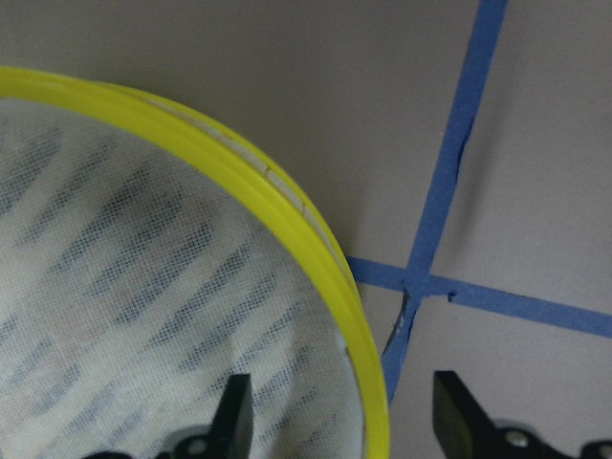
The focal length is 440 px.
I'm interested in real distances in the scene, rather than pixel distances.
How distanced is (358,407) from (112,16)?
6.36 inches

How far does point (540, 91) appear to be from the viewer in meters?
0.162

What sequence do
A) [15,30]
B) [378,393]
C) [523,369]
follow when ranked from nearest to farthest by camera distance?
[378,393], [15,30], [523,369]

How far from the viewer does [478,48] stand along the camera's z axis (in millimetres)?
159

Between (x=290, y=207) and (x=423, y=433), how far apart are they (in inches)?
3.11

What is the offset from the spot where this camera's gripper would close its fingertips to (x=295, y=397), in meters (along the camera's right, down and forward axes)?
(-0.017, 0.002, 0.001)

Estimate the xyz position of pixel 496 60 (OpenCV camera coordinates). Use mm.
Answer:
(67, -60, 160)

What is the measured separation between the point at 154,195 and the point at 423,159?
98 millimetres

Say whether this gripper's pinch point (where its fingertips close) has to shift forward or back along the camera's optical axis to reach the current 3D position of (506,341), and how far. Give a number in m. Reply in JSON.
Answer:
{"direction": "forward", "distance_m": 0.025}

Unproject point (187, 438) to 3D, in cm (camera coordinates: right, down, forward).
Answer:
(-3.1, 5.3, 10.9)

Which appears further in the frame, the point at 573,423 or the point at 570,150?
the point at 573,423

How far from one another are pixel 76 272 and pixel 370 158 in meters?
0.112

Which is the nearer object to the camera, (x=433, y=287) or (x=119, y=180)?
(x=119, y=180)

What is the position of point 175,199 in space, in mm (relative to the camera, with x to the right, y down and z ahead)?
(-45, -9, 146)

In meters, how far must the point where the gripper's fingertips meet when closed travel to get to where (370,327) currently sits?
0.032

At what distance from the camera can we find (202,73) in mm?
160

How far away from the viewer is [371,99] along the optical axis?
16.3 cm

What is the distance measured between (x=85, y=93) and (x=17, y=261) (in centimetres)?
7.2

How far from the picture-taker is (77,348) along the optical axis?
0.157 meters

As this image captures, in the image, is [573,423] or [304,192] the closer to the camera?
[304,192]

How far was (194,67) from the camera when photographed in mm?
160

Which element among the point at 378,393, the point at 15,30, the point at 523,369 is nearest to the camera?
the point at 378,393

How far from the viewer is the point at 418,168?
168mm

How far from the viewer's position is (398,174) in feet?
0.554

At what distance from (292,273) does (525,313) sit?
102 mm

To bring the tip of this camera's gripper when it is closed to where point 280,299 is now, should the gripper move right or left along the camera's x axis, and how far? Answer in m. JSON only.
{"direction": "left", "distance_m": 0.022}

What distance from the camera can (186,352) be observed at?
0.522 feet
